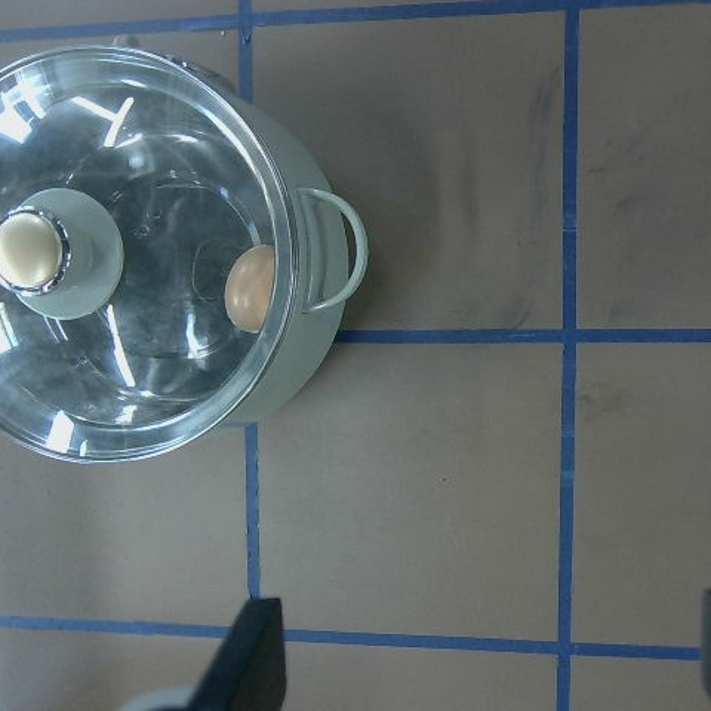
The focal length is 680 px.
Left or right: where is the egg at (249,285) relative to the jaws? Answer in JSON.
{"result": "left"}
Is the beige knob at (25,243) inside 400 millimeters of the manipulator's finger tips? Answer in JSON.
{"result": true}
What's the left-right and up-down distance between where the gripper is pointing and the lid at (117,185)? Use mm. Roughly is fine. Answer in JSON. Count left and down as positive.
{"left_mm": 235, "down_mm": -147}
